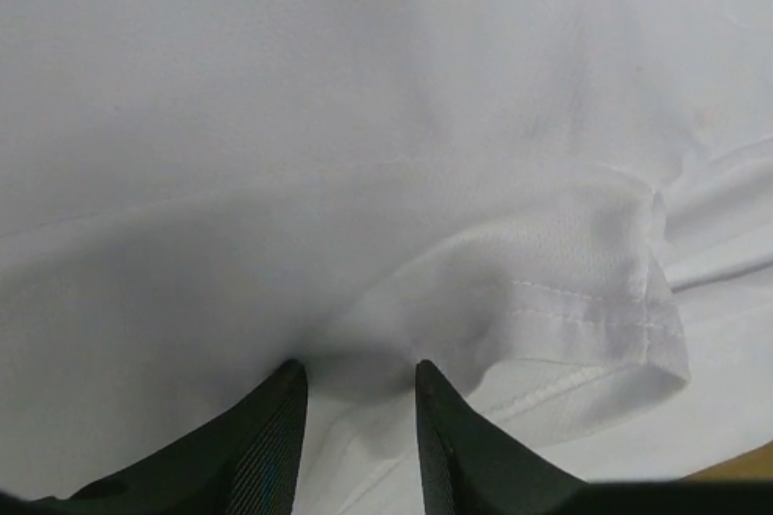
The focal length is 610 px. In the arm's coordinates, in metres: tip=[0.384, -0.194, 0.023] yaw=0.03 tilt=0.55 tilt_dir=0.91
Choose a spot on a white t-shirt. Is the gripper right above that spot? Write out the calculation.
White t-shirt: at (347, 100)
Spot straight below the gripper: (350, 366)
Error right in the image ≈ 0.001 m
Error up in the image ≈ 0.063 m
Image right, in the arm's axes = (cos(yaw), sin(yaw)) = (cos(0.03), sin(0.03)) = (1.000, 0.030)
Image up, in the arm's axes = (-sin(yaw), cos(yaw)) = (-0.030, 1.000)
Move = error right × image right + error up × image up = 0.001 × (1.000, 0.030) + 0.063 × (-0.030, 1.000) = (-0.001, 0.063) m
Goal = tip + move = (0.384, -0.194) + (-0.001, 0.063) = (0.383, -0.131) m
Distance to move = √((-0.001)² + 0.063²) = 0.063 m
Lined up (within 0.02 m)? 0.063 ≥ 0.02, so no
